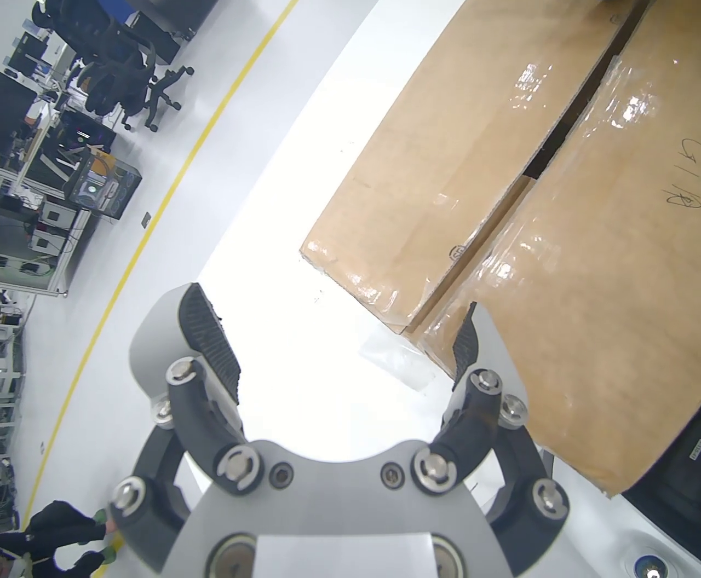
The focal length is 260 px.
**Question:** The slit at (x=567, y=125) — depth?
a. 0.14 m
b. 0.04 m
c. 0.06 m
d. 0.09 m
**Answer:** a.

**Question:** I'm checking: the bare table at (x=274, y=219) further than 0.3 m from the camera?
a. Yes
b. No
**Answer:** a.

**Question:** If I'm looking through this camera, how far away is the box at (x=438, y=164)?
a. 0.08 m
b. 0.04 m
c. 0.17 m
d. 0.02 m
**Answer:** c.

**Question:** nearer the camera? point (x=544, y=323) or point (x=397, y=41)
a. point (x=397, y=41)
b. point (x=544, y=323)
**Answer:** b.

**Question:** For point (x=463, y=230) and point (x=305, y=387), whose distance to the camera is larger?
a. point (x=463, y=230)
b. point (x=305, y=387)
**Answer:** b.

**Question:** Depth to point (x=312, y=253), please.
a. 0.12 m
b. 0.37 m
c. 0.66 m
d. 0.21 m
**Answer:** d.

